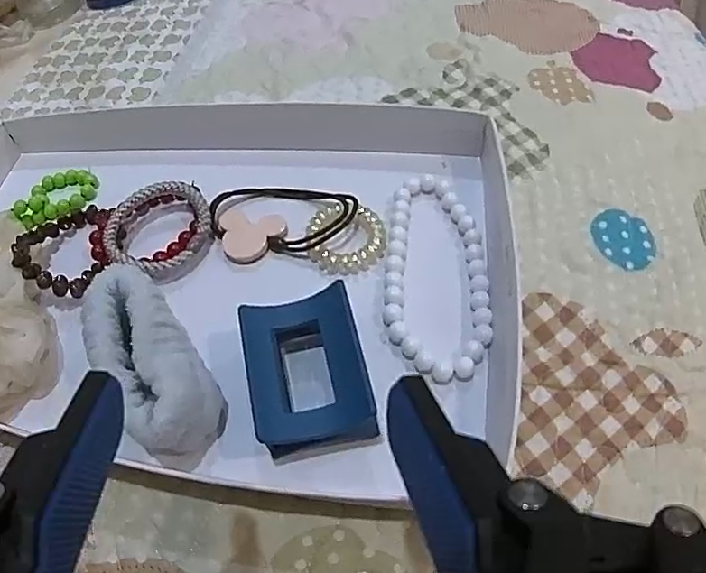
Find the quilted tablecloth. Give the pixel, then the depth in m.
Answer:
(591, 77), 0.360 m

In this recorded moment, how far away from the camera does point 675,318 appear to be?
9.91 inches

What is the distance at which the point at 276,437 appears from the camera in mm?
205

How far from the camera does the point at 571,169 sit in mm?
311

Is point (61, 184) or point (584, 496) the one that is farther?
point (61, 184)

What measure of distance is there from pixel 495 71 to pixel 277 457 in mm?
294

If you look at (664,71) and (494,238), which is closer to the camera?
(494,238)

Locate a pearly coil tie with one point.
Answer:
(348,239)

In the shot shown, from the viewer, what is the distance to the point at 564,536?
0.073 metres

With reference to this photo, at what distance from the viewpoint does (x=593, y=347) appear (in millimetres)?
247

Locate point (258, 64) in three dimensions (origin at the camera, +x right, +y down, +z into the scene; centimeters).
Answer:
(-6.7, -16.7, 38.8)

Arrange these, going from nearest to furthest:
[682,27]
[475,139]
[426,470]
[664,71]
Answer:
[426,470] → [475,139] → [664,71] → [682,27]

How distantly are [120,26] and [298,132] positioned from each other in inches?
10.68

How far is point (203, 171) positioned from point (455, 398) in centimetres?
19.9

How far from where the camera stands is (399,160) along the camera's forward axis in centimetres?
31.8

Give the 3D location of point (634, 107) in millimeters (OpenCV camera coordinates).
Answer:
(203, -118, 339)

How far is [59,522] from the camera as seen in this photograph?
73 millimetres

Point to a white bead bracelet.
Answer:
(433, 280)

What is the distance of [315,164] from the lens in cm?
32.0

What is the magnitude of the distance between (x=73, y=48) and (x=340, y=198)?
0.342m
